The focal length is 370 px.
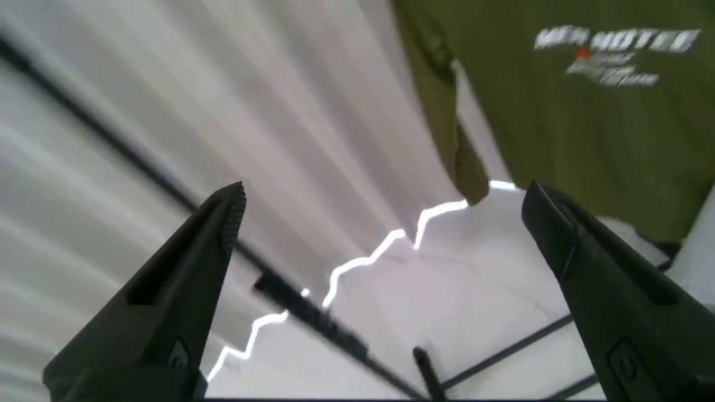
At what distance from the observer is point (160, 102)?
0.853 metres

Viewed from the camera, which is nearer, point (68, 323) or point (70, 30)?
point (70, 30)

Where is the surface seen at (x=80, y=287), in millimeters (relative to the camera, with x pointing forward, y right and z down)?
(1057, -812, 248)

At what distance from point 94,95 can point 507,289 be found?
1.166 metres

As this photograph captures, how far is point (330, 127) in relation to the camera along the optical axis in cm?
101.4

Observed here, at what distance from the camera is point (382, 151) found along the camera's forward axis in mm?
1107

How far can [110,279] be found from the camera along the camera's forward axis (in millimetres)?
1075

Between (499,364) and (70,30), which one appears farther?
(499,364)

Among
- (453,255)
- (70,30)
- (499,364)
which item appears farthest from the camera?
(453,255)

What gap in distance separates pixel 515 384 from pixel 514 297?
23.5 cm

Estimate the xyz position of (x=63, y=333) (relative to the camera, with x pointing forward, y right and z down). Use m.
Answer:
(1.123, -0.919, 0.408)

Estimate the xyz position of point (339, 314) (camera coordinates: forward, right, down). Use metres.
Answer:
(1.293, -0.058, 0.395)

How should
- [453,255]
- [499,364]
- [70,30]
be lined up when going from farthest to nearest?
[453,255] > [499,364] > [70,30]

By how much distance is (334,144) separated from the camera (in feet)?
3.442

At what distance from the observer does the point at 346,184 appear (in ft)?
3.768

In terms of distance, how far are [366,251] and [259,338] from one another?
0.532 metres

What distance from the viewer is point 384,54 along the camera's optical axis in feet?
3.045

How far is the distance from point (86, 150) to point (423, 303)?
101.7 cm

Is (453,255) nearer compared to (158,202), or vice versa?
(158,202)

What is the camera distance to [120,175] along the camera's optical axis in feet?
3.015

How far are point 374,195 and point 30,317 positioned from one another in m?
1.098

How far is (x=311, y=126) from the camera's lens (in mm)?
996

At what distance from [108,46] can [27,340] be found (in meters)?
0.955
